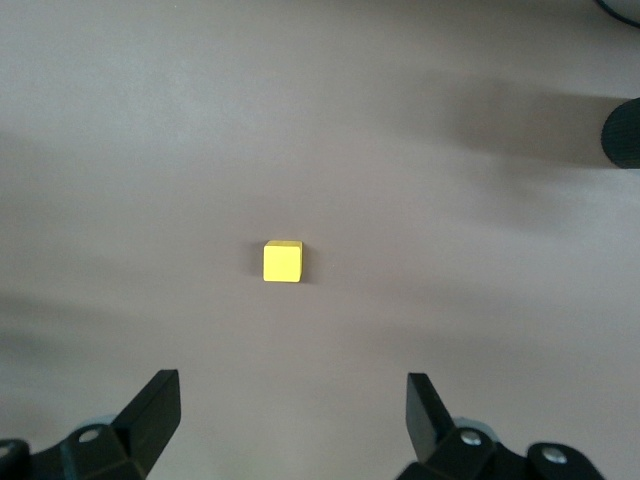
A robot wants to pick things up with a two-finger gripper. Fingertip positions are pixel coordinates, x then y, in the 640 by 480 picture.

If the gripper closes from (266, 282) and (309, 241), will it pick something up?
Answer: Yes

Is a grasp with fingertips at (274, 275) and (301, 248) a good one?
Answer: No

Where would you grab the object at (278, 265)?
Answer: [[261, 258], [309, 259]]

